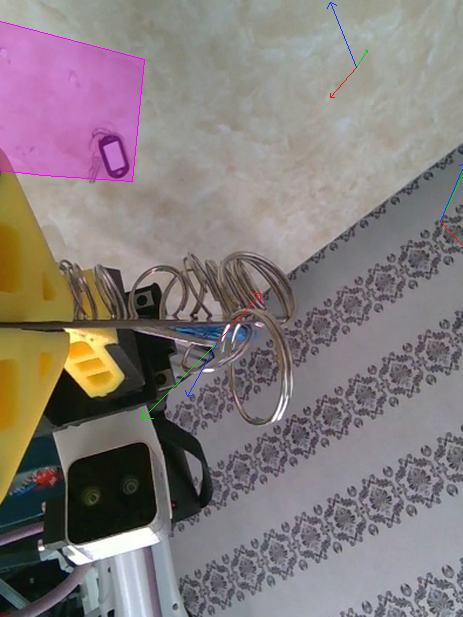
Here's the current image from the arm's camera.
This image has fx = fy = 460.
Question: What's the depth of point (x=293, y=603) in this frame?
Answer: 657 millimetres

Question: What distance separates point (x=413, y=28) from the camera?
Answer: 465 millimetres

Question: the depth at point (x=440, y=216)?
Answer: 713 millimetres

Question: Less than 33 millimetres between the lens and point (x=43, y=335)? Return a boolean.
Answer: False

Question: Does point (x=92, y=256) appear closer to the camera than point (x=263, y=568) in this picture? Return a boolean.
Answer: True

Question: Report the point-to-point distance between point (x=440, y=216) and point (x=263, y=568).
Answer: 602 millimetres

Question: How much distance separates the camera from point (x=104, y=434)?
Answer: 226 millimetres

